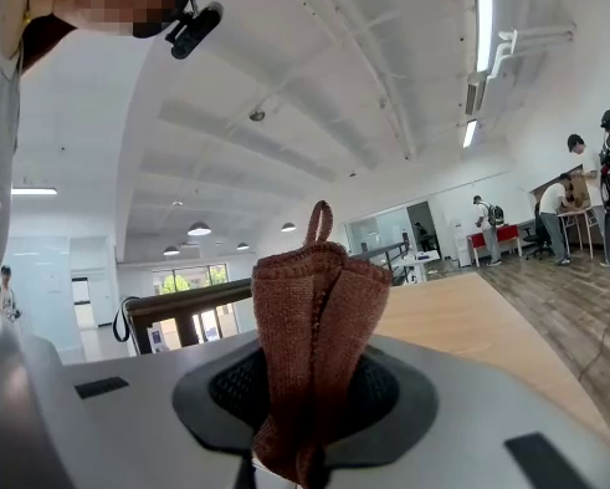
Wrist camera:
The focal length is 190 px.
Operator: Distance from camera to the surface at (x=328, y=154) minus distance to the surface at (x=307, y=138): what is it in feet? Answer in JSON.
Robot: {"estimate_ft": 2.8}
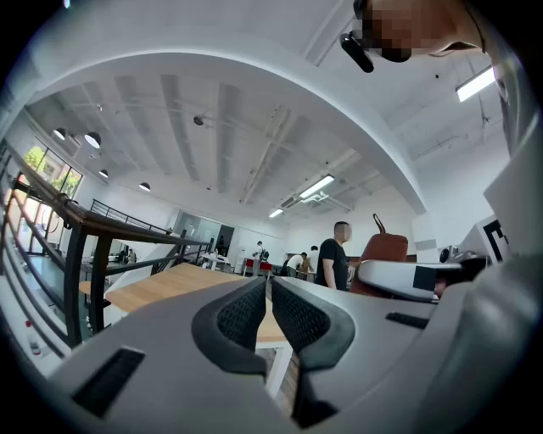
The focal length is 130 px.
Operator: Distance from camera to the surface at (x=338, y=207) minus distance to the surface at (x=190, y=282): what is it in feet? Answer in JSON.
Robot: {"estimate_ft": 10.0}
